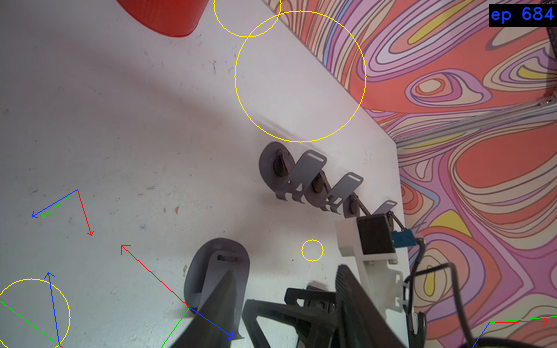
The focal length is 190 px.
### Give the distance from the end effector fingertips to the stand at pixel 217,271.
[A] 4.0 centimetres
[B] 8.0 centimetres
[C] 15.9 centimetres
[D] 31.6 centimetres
[C] 15.9 centimetres

